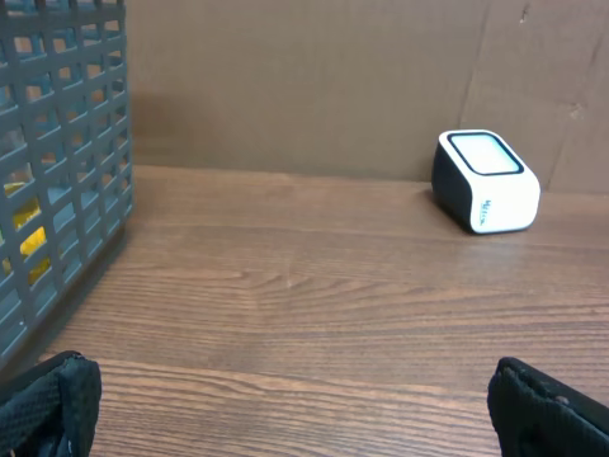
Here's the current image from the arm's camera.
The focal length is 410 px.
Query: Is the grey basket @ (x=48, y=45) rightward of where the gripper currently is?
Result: no
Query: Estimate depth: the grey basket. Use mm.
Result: about 248 mm
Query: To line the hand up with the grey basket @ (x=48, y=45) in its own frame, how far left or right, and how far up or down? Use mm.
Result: left 147 mm / up 64 mm
